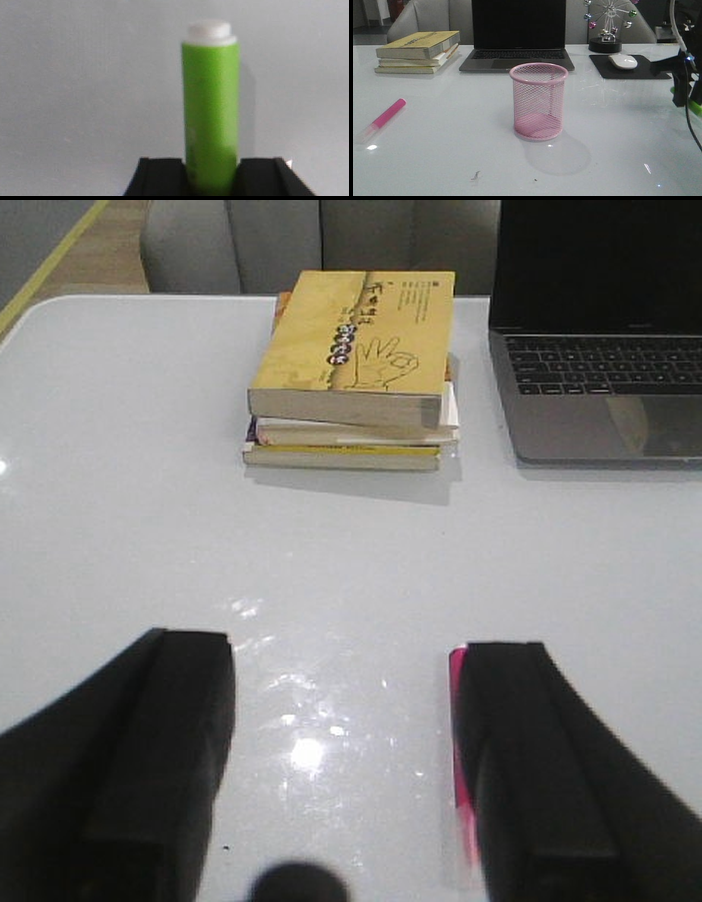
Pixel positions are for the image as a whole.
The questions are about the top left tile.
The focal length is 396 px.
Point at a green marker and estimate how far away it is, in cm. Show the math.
Location: (211, 100)
Endpoints: (185, 152), (237, 152)
Size in the image = 237 - 185 = 52 px
Physical size: about 1.3 cm
Distance from the camera = focal length * physical size / size in the image = 396 * 1.3 / 52 = 9.9 cm
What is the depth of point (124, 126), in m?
0.14
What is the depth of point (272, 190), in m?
0.10
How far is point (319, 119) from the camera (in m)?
0.14
